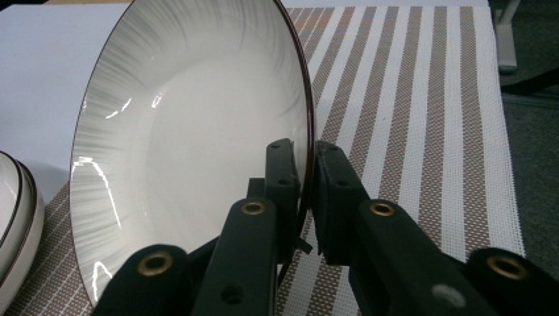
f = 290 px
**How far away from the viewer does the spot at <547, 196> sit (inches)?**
31 inches

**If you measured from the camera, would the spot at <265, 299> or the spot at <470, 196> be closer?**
the spot at <265, 299>

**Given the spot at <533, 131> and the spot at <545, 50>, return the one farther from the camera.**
the spot at <545, 50>

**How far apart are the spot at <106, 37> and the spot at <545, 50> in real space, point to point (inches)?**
62 inches

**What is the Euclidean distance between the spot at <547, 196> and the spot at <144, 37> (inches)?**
41 inches

